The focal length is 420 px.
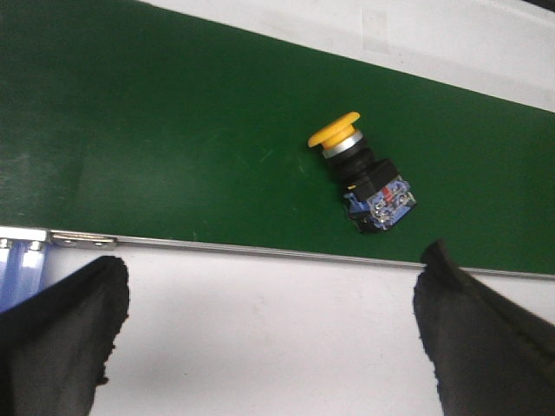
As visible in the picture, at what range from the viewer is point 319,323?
0.343 metres

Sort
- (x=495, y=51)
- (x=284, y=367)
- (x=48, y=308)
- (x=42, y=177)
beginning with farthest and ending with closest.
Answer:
(x=495, y=51)
(x=284, y=367)
(x=42, y=177)
(x=48, y=308)

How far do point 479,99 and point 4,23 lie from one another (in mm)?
345

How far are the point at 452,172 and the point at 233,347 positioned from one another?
0.215 meters

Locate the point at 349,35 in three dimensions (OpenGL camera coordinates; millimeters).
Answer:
(69, 147, -410)

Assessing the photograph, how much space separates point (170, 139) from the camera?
0.854ft

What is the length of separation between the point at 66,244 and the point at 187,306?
9.9 centimetres

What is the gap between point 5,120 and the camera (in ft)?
0.753

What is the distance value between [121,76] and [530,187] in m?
0.330

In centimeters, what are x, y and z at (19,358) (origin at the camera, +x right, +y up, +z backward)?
(-3.8, -2.5, -6.3)

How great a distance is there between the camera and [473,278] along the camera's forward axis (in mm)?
90

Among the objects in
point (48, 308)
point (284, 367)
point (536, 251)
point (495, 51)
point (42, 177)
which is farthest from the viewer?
point (495, 51)

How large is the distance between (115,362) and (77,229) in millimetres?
106

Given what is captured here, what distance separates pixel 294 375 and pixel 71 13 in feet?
0.952

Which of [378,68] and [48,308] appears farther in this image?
[378,68]

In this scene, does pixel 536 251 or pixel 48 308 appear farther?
pixel 536 251

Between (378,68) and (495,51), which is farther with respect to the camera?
(495,51)

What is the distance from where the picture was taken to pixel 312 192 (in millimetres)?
290

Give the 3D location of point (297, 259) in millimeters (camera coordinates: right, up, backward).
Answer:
(15, -58, -346)

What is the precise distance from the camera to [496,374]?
0.075 m

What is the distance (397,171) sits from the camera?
288 mm

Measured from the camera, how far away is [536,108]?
0.380 m

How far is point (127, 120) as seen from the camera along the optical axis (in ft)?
0.829
